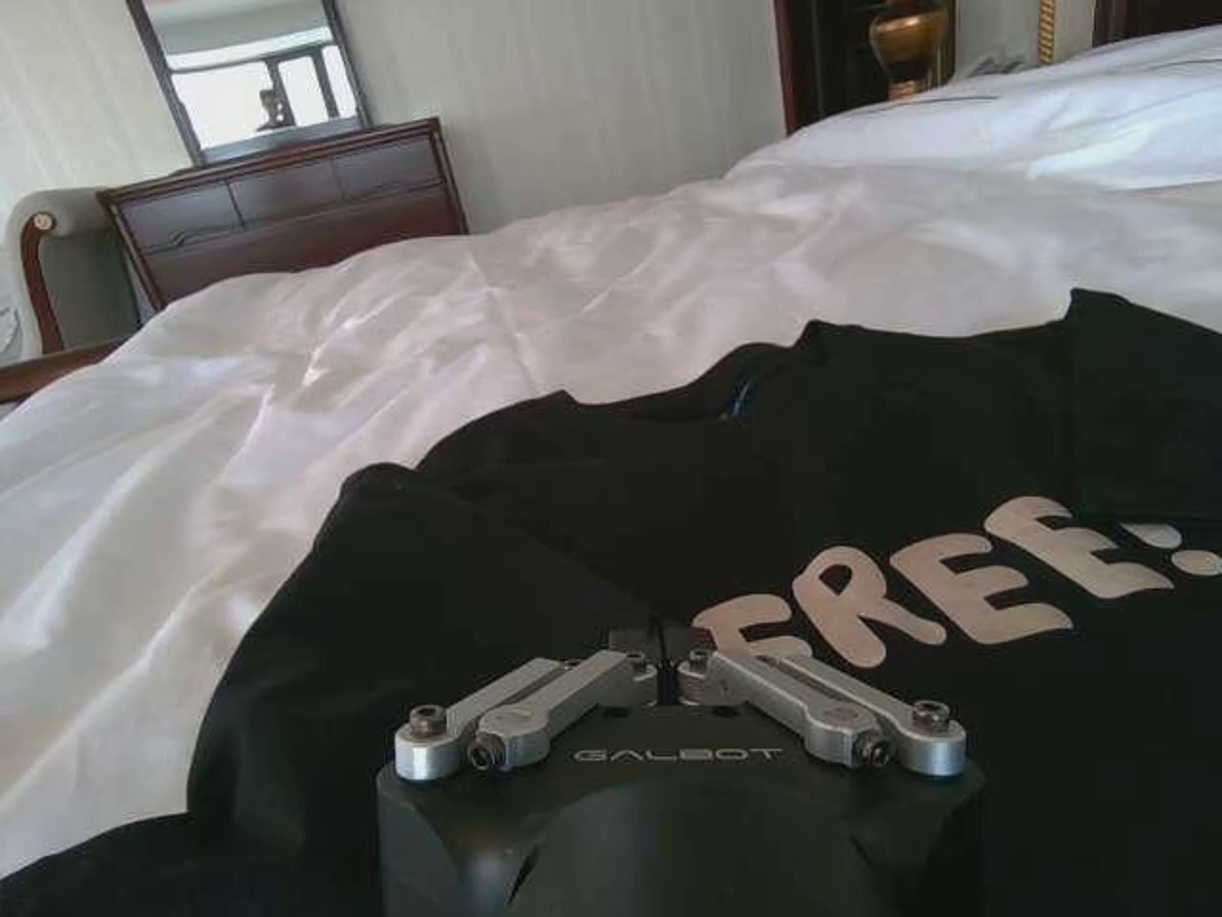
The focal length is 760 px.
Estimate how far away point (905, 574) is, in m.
0.251
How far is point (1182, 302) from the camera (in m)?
0.432
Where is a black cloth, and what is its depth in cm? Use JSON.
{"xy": [902, 507], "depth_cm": 28.2}
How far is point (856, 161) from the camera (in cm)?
121.2
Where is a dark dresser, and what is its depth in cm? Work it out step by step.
Pixel: (294, 209)
Endpoints: (128, 250), (450, 170)
Apparent size = √((450 - 128)² + (250 - 170)²) = 332 px
True size ≈ 112.7 cm
Depth = focal length × true size / apparent size = 760 × 112.7 / 332 = 258.0 cm
